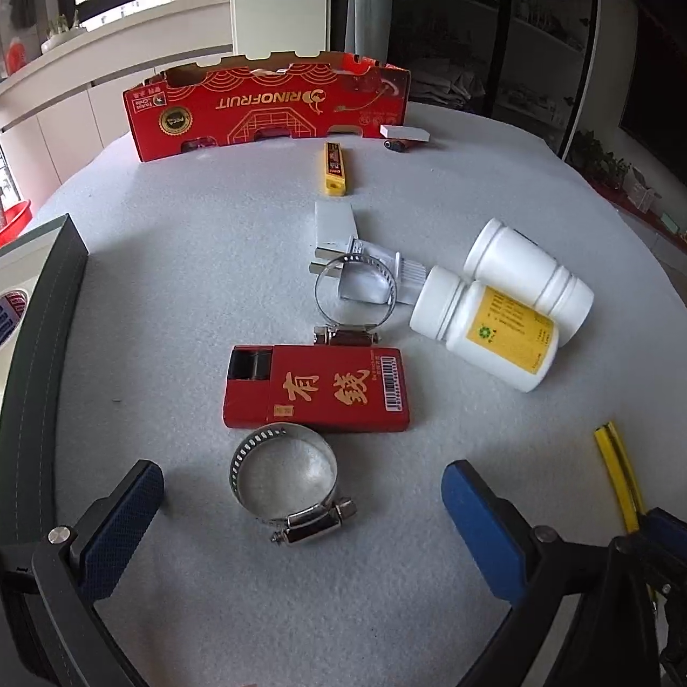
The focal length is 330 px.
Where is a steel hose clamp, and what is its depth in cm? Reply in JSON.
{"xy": [288, 481], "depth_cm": 11.3}
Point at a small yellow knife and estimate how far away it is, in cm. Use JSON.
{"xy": [335, 168], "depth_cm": 22.5}
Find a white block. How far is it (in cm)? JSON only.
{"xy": [405, 133], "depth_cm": 27.0}
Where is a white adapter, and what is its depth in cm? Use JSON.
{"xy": [337, 227], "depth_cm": 17.5}
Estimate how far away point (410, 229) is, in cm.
19.4
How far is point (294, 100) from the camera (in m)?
0.25
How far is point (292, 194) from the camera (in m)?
0.22
